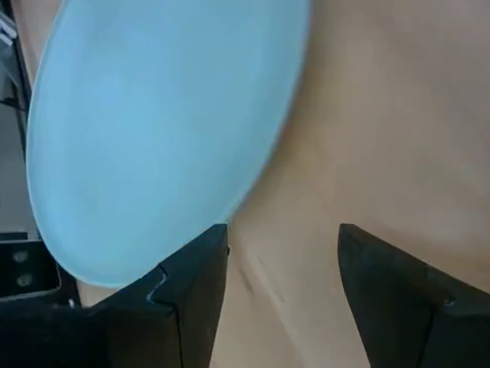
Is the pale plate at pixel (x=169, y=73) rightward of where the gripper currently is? No
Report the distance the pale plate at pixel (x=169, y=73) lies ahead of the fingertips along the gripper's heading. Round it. Roughly 0.13 m.
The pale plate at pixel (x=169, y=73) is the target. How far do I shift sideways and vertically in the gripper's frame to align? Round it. Left by 0.07 m, up by 0.05 m.
